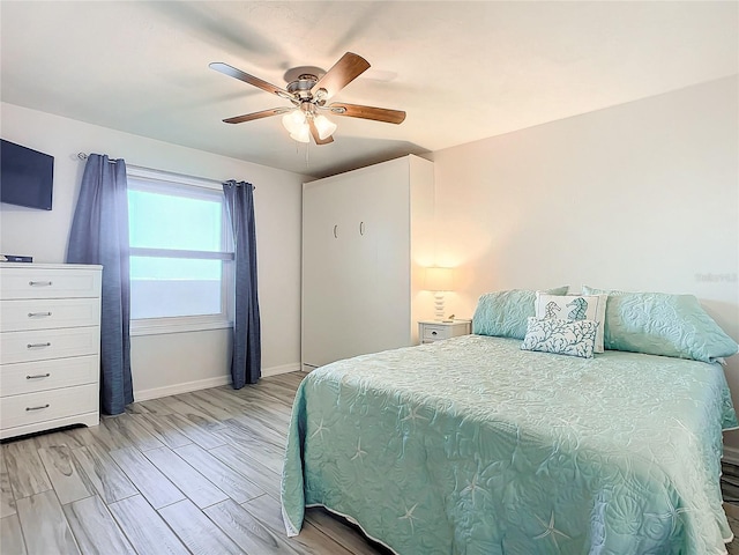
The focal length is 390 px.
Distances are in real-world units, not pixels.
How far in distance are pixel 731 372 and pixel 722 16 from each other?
78.4 inches

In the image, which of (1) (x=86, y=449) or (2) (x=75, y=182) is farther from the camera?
(2) (x=75, y=182)

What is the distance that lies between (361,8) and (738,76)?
237 centimetres

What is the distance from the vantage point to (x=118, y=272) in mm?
3238

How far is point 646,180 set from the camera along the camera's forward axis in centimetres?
274

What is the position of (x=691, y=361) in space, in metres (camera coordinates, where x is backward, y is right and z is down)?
(-2.09, 1.71, 0.45)

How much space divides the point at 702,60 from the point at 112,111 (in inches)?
155

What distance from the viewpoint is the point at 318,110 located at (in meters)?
2.47

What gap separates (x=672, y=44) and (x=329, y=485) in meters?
2.84

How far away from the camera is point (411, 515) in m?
1.44

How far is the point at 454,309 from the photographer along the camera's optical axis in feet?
12.4

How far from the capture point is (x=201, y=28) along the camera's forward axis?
1.98m

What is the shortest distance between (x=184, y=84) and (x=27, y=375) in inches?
86.8

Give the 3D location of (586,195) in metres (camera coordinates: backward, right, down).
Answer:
(-3.01, 1.65, -0.62)

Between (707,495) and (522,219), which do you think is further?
(522,219)

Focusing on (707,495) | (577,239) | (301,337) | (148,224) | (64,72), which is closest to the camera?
(707,495)

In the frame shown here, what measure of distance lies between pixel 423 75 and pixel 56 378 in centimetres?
322

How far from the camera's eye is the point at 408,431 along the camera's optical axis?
1468 mm

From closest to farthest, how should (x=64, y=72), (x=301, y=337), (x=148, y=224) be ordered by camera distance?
(x=64, y=72), (x=148, y=224), (x=301, y=337)

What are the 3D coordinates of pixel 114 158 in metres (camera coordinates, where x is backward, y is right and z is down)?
(-3.39, -2.19, -1.02)

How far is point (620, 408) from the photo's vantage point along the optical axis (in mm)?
1314

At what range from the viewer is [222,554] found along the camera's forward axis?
5.12 feet

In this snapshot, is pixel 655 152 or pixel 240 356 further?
pixel 240 356
